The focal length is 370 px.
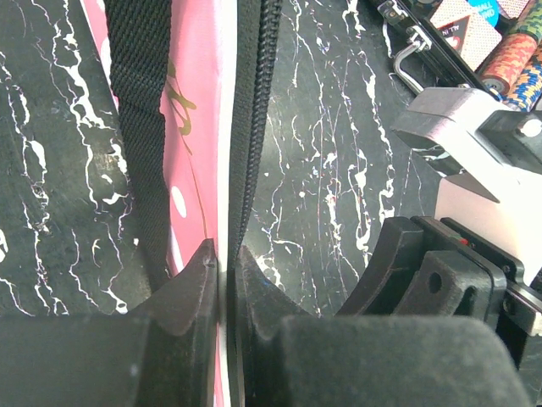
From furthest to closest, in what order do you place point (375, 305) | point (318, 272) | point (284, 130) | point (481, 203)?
point (318, 272) → point (284, 130) → point (375, 305) → point (481, 203)

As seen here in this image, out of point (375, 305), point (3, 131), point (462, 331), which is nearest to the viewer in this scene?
point (462, 331)

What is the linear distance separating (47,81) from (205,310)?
0.332 meters

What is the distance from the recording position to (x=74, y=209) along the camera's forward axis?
0.331 m

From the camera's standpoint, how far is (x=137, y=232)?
0.355m

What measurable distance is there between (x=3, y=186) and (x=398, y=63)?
0.442 m

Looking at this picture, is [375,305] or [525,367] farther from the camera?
[375,305]

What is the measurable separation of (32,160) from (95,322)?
1.154 ft

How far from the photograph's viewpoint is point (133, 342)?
3.2 cm

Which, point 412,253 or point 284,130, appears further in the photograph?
point 284,130

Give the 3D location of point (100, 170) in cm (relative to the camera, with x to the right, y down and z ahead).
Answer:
(-16.4, -3.2, 33.9)

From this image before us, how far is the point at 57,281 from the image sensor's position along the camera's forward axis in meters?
0.328

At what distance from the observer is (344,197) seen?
0.447 meters

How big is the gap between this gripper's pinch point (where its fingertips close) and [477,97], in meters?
0.108

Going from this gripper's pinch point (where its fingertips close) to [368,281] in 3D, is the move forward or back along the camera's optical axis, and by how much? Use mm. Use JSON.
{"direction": "forward", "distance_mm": 36}

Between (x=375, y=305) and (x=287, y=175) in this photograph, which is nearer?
(x=375, y=305)

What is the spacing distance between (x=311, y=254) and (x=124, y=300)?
0.212 meters

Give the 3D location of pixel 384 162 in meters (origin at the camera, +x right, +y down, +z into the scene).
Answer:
(0.138, -0.050, 0.466)

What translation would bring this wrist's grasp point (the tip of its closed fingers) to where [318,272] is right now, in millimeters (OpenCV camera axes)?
(74, 62, 292)

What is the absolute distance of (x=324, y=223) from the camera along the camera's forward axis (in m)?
0.439

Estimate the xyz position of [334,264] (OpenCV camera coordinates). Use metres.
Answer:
(0.074, 0.072, 0.447)

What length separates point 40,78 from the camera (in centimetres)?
31.3

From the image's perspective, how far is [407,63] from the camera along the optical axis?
46.9cm

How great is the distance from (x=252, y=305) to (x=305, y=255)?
353 mm

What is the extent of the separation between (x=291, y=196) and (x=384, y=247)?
24.3 centimetres

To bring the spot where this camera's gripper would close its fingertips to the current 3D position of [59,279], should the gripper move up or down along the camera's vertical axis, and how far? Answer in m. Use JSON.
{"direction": "down", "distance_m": 0.053}

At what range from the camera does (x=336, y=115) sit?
43.6cm
